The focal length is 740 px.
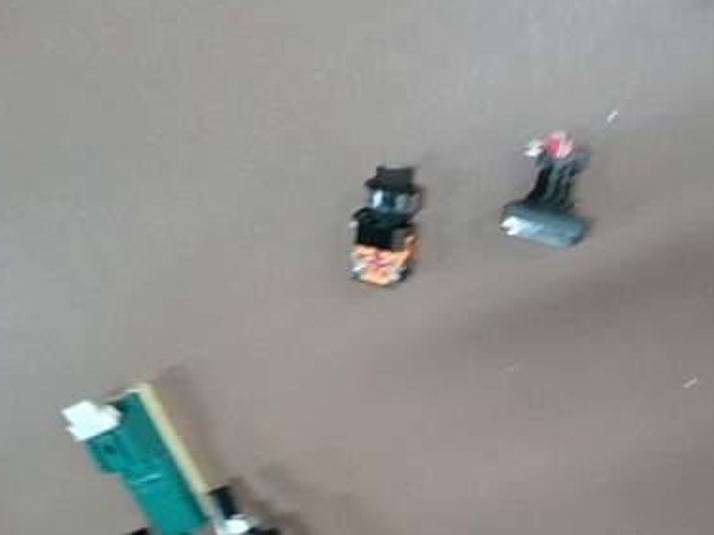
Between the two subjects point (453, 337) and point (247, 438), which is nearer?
point (453, 337)

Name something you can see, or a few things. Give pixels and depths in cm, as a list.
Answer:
- switch (142,463): 57.7 cm

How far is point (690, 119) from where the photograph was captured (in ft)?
1.41

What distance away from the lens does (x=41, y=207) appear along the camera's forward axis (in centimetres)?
59.2

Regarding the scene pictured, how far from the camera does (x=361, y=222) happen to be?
481mm

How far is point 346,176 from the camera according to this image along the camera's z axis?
1.672 feet

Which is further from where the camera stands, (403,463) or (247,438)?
(247,438)

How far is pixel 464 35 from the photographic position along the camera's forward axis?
46.3cm

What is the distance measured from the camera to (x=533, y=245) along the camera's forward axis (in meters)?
0.48

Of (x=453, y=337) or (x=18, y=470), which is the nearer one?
(x=453, y=337)

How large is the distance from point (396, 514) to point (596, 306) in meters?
0.23

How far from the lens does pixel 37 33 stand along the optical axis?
558mm

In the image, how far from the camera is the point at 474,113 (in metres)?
0.47

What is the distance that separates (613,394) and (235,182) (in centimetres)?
30.2

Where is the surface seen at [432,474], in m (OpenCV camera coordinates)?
(0.057, 0.155, 0.545)

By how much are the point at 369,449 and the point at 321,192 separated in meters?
0.20

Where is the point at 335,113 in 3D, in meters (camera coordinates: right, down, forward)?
(-0.013, -0.102, 0.501)

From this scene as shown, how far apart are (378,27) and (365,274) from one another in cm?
15.8
